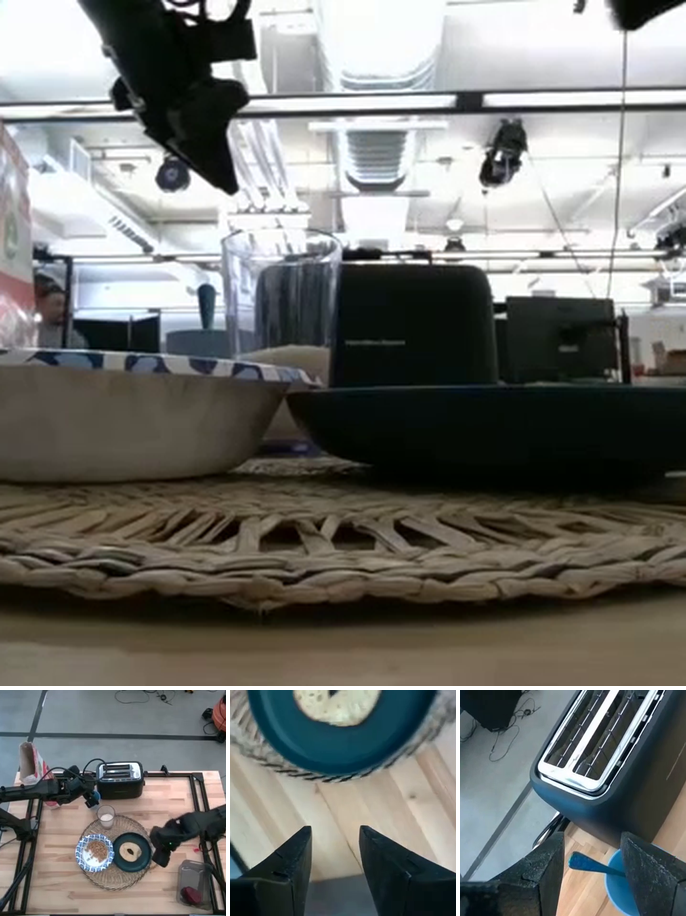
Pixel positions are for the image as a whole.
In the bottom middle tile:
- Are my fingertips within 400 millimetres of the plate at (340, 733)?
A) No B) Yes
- B
